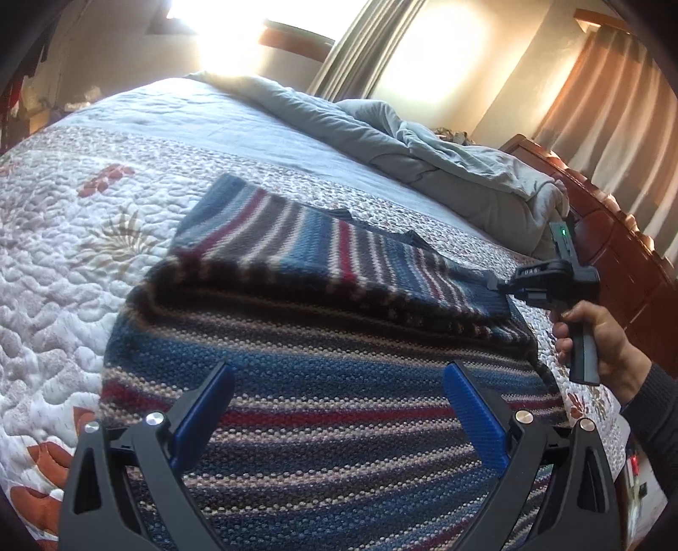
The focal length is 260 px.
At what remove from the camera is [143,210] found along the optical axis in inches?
8.28

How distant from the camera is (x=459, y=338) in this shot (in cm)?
26.4

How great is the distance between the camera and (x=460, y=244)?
1.758ft

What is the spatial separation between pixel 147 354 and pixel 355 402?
0.445 ft

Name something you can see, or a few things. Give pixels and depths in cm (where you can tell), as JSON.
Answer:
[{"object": "striped knit sweater", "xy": [322, 382], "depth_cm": 16.3}, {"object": "white floral quilt", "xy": [64, 263]}, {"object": "rumpled grey duvet", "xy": [424, 153], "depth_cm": 71.2}]

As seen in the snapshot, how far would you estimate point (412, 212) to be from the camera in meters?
0.573

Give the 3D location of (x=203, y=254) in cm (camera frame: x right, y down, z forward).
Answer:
(-9.6, -2.4, 16.5)

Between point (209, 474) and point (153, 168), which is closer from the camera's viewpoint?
point (209, 474)

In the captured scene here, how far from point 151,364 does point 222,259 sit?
8.8 centimetres

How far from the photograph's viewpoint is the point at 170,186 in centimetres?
26.2

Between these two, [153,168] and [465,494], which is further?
[153,168]

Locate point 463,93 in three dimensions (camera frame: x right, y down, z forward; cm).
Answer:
(99.4, -155.8, 145.6)

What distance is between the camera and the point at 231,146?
18.69 inches

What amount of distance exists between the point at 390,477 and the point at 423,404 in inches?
2.66

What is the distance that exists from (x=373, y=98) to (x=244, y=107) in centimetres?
106.1

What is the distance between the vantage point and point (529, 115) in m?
1.168

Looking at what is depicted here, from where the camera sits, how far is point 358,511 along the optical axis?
106mm

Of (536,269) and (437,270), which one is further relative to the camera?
(437,270)
